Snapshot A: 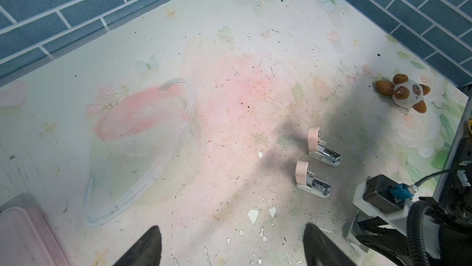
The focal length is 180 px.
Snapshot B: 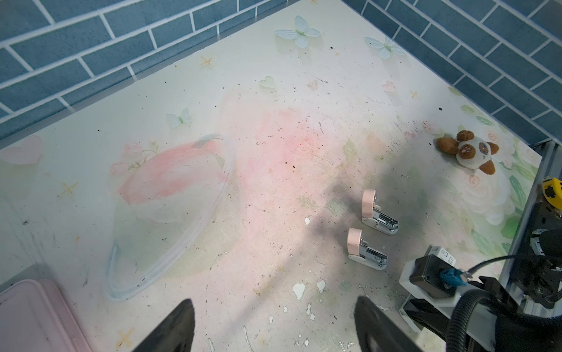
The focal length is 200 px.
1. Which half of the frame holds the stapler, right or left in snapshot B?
right
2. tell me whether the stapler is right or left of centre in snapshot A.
right
